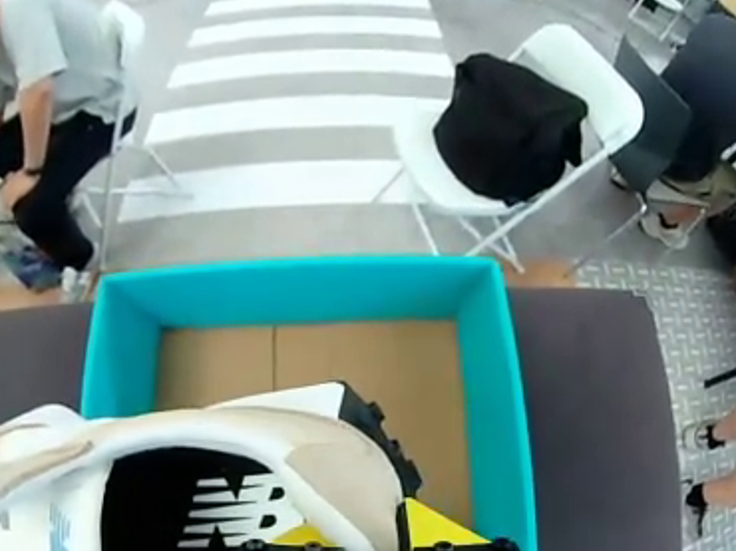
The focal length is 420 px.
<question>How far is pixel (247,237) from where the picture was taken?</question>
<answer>1446 mm</answer>
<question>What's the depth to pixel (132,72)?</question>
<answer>972 mm</answer>
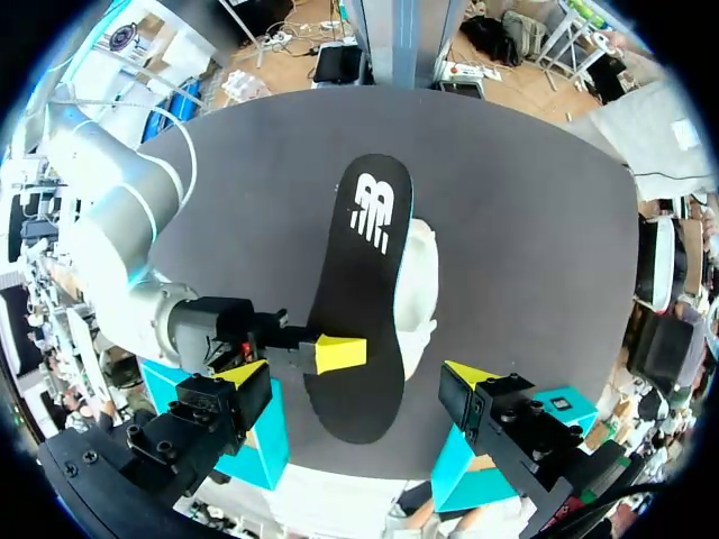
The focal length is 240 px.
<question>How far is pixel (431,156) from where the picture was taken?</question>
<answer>384 mm</answer>
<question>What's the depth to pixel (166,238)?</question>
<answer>481 mm</answer>
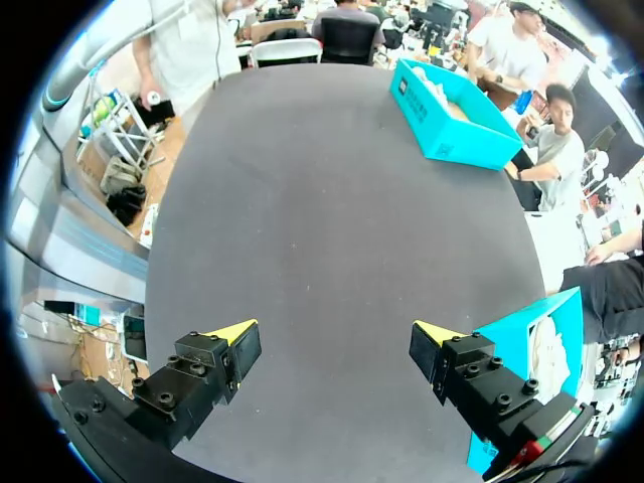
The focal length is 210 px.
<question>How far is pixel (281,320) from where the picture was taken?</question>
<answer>313 mm</answer>
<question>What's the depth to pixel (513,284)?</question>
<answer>367 mm</answer>
